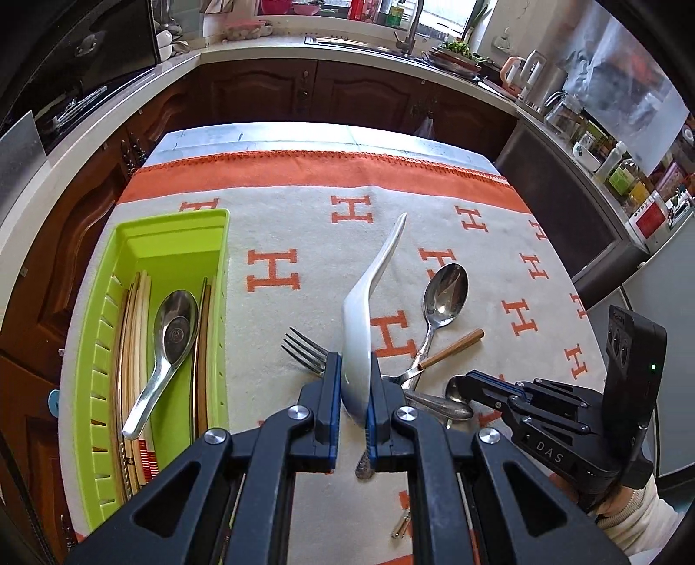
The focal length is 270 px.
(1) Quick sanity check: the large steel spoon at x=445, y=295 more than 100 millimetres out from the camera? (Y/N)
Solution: Y
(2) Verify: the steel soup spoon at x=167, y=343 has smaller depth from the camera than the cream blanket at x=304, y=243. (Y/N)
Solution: Y
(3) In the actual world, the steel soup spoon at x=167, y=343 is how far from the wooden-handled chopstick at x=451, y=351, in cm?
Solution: 23.1 centimetres
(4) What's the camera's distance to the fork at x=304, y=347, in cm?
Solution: 19.8 centimetres
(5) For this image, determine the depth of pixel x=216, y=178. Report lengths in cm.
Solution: 27.9 centimetres
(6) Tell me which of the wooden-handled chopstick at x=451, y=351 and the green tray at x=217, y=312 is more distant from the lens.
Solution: the wooden-handled chopstick
